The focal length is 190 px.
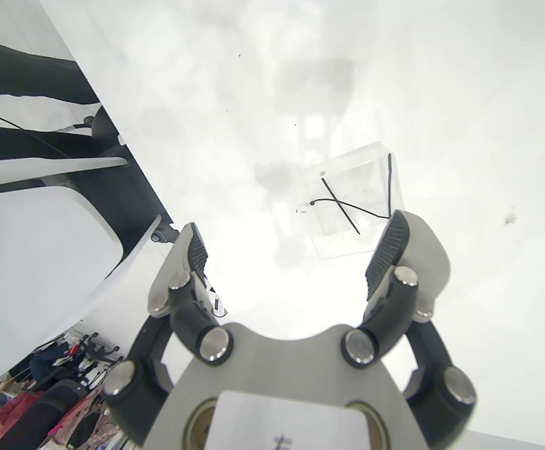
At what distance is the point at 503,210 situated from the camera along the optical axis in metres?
0.185

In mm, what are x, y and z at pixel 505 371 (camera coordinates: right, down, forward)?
(320, 237, 276)

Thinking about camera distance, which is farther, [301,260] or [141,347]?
[301,260]

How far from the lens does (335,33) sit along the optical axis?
0.154 m

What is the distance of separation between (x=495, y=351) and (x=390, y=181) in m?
0.301

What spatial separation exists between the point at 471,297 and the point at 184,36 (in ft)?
1.397

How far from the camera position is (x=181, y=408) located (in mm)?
48

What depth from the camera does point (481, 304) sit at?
0.236 meters

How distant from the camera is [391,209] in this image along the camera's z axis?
0.683 feet

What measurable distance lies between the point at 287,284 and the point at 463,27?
326 mm

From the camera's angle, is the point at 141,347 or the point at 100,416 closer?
the point at 141,347

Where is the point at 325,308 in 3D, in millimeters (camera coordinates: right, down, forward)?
(60, 159, 306)

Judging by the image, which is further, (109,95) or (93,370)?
(93,370)

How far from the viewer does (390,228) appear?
96 mm

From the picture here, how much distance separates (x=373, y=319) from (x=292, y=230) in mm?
188

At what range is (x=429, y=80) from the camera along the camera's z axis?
0.154 m

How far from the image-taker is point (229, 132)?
210 mm
